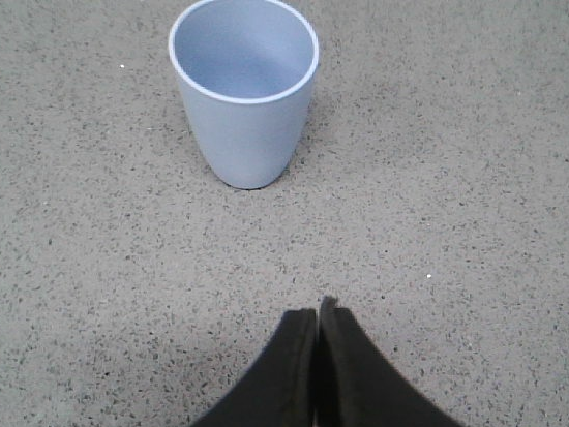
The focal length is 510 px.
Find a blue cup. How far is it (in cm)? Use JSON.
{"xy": [243, 54], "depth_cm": 31.5}
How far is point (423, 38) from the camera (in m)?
0.433
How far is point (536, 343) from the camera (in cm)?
31.8
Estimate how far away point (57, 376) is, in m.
0.282
